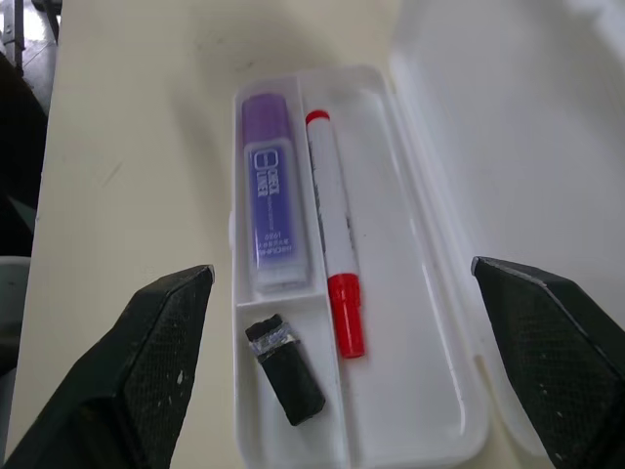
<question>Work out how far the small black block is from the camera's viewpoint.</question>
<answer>0.146 m</answer>
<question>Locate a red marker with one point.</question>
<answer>(333, 234)</answer>
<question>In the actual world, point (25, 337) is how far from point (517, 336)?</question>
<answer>0.215 m</answer>
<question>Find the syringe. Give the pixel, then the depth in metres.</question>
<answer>I can't see the syringe here.</answer>
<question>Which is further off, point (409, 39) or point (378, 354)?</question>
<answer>point (409, 39)</answer>
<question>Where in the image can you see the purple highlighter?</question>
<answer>(271, 210)</answer>
